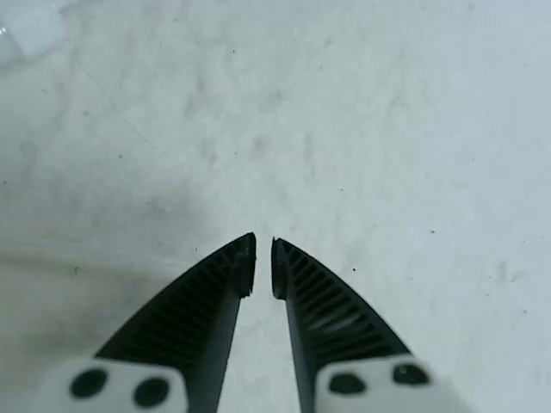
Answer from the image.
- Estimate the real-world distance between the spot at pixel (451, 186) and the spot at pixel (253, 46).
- 16.6 cm.
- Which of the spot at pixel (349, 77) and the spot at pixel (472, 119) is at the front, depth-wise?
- The spot at pixel (349, 77).
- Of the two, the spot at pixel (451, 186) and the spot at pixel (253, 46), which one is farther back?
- The spot at pixel (451, 186).
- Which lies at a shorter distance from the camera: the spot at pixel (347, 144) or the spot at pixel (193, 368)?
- The spot at pixel (193, 368).
